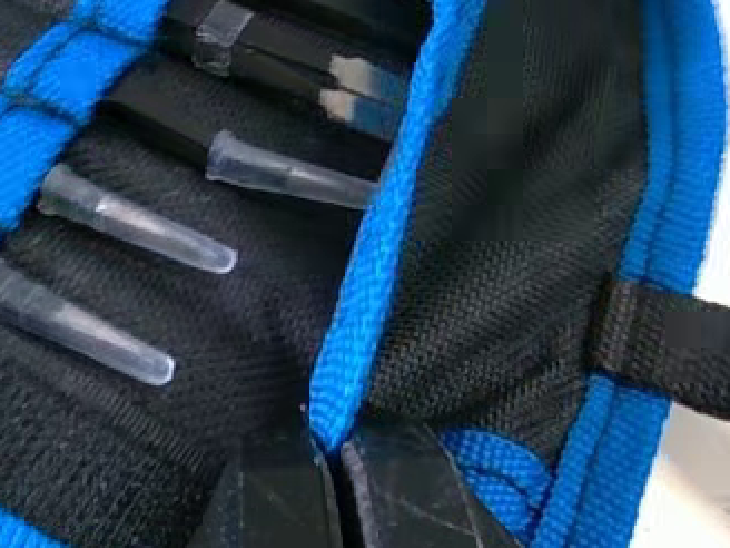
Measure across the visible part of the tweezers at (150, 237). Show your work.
Real size ≈ 2.4 cm
Edges: (42, 183), (223, 273)
Size in the image = √((223 - 42)² + (273 - 183)²) = 202 px
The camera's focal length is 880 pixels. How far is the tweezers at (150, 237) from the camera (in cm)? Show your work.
Depth = focal length × real size / size in the image = 880 × 2.4 / 202 = 10.5 cm
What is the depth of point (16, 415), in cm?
9.3
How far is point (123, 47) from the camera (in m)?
0.116
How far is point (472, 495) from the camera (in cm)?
7.4
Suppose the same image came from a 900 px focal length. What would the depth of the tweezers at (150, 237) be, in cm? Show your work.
Depth = focal length × real size / size in the image = 900 × 2.4 / 202 = 10.7 cm
